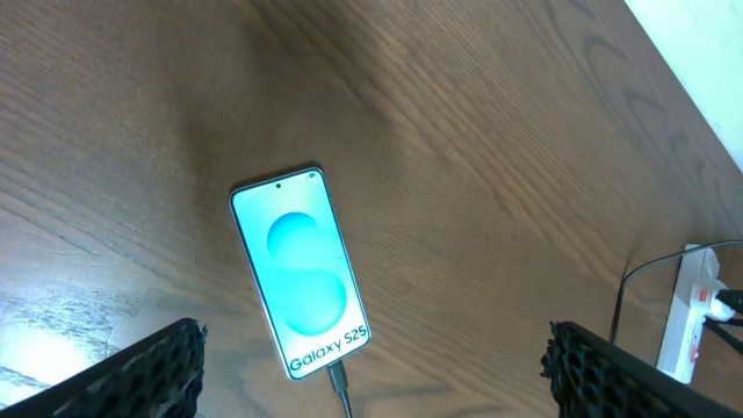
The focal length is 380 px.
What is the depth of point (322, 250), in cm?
28.3
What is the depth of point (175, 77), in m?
0.24
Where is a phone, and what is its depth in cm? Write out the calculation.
Pixel: (282, 207)
Edges: (273, 178), (329, 363)
Span in the image = √((329 - 273)² + (363 - 178)²) = 193 px
Physical span ≈ 14.5 cm
Distance = focal length · physical span / span in the image = 380 · 14.5 / 193 = 28.5 cm
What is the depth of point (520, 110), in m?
0.40
